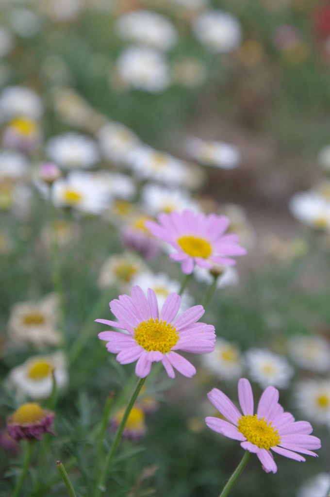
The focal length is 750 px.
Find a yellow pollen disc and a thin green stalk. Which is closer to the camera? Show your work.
Yellow pollen disc: pixel (156, 335), depth ~ 22.7 cm
Thin green stalk: pixel (210, 291), depth ~ 26.9 cm
Depths: 22.7 < 26.9
Answer: yellow pollen disc
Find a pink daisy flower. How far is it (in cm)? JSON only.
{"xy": [156, 332], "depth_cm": 22.8}
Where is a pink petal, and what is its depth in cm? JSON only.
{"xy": [224, 428], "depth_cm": 21.7}
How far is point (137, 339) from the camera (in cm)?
22.7
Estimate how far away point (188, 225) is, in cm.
28.9
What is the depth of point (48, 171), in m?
0.322
